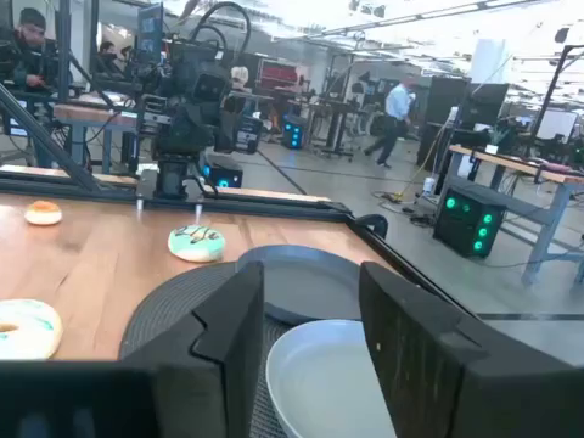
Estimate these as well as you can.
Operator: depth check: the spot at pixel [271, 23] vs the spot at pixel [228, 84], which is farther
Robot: the spot at pixel [271, 23]
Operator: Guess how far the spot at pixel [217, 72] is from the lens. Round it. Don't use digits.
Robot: fifty-six centimetres
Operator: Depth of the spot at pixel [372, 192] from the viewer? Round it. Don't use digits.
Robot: four hundred seventeen centimetres
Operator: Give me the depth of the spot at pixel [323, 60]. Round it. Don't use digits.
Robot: four hundred eighty-one centimetres
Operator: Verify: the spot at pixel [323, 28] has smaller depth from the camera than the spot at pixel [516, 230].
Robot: no
